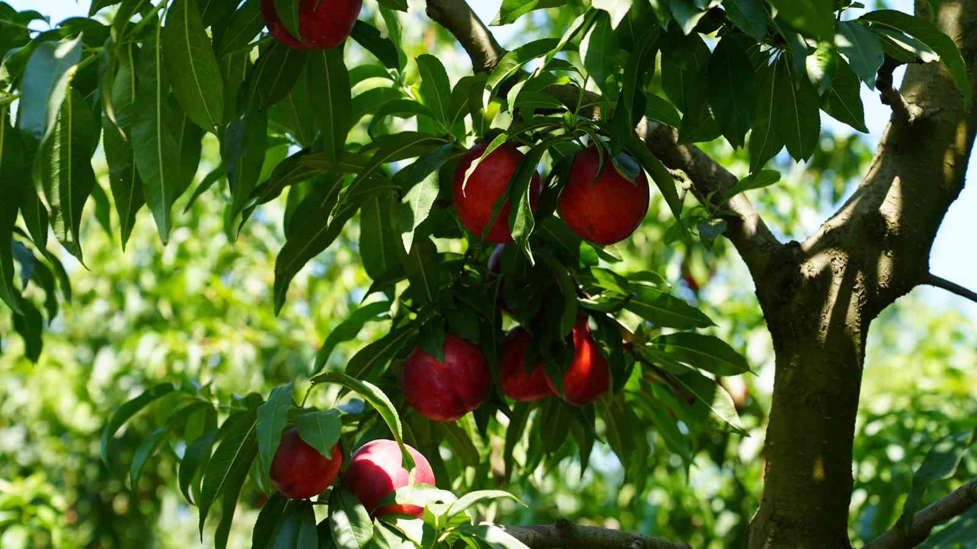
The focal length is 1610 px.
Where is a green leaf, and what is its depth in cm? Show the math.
Position in the image: (156, 138)
Opposite edges: (156, 29), (163, 241)
Apparent span = √((163 − 156)² + (241 − 29)²) = 212 px
Real span ≈ 13.6 cm
Depth = focal length × real span ÷ apparent span = 1610 × 13.6 ÷ 212 = 103.3 cm
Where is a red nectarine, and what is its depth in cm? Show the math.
Position in the image: (490, 190)
Opposite edges: (486, 239), (499, 146)
Apparent span = √((499 − 486)² + (239 − 146)²) = 94 px
Real span ≈ 6.9 cm
Depth = focal length × real span ÷ apparent span = 1610 × 6.9 ÷ 94 = 118.2 cm
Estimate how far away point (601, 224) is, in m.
1.164
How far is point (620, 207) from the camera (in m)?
1.161
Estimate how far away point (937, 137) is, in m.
1.332
